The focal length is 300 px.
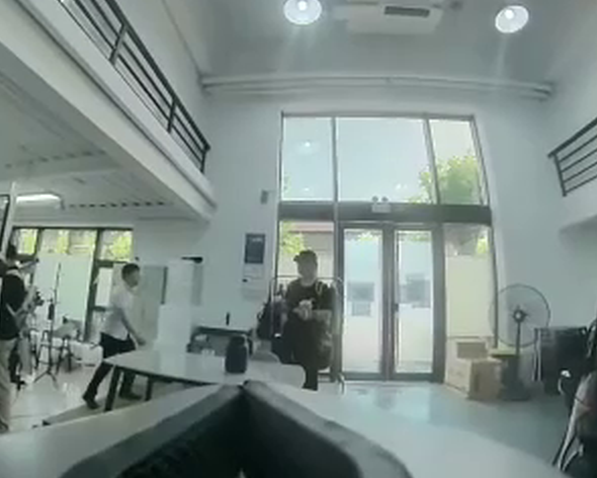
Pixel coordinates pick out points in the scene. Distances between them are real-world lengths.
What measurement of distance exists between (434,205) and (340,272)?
74.67 inches

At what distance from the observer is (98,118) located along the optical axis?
194.1 cm

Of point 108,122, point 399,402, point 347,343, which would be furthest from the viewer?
point 347,343

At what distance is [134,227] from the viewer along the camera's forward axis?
481.5 cm

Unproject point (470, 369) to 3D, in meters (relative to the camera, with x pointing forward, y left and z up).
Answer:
(3.653, -2.263, -1.671)

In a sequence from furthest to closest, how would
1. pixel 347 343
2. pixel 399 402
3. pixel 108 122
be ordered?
pixel 347 343
pixel 399 402
pixel 108 122

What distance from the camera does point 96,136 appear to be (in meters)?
2.11

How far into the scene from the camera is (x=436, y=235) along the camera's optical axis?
16.079ft

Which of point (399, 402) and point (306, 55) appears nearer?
point (399, 402)

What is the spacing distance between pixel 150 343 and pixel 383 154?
15.884 ft

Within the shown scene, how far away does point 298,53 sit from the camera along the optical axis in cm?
507.0

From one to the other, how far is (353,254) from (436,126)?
284.8cm

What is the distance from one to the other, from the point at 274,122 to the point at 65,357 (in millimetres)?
5431

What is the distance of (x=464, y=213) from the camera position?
486.7cm

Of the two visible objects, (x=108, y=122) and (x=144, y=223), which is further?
(x=144, y=223)

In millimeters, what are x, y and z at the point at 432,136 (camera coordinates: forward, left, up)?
(5252, -2437, 1805)

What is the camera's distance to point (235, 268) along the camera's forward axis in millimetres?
4643

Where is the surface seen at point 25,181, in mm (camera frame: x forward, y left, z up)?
(2921, 3460, 740)

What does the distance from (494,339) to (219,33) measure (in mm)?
6918

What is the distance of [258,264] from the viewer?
465.2 cm

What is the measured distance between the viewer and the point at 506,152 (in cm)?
482.7

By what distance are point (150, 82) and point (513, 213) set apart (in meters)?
5.61

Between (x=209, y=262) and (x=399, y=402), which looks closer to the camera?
(x=399, y=402)
